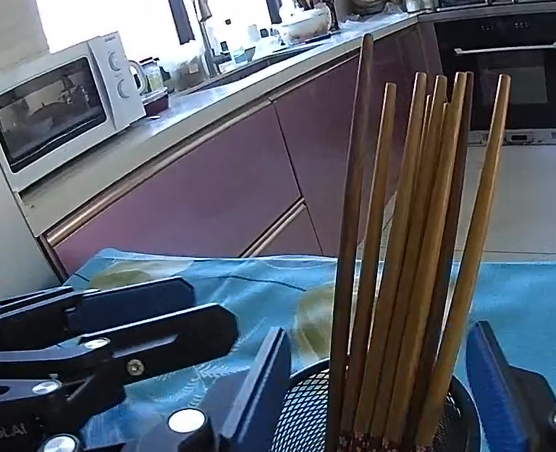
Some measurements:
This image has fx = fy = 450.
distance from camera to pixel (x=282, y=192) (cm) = 121.3
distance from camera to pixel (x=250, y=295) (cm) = 38.7
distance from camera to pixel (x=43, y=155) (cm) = 85.8
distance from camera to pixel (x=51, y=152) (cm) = 86.8
